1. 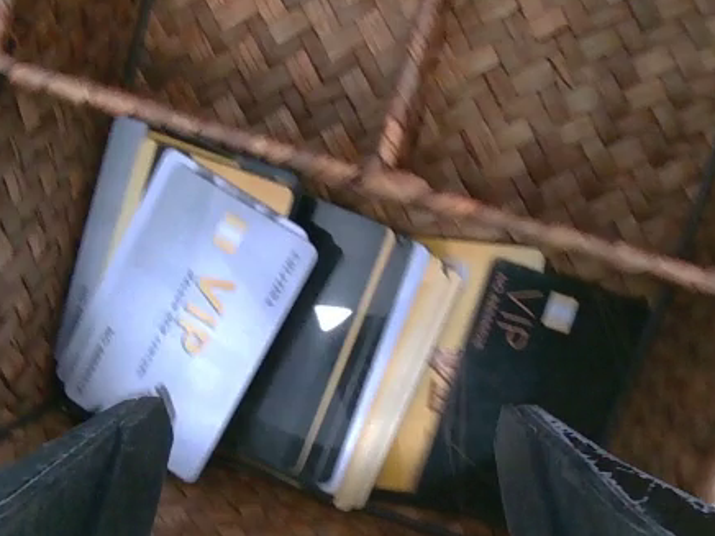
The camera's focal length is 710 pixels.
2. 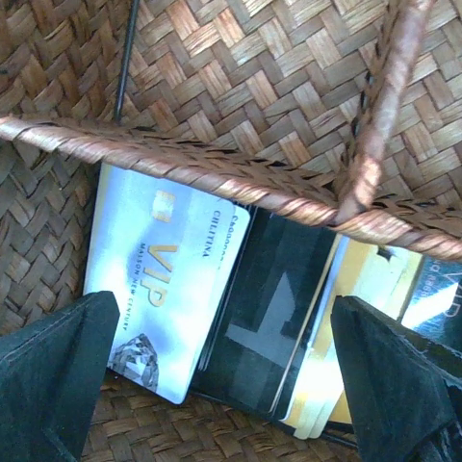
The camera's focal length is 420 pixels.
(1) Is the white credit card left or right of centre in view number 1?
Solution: left
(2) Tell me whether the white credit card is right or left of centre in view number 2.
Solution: left
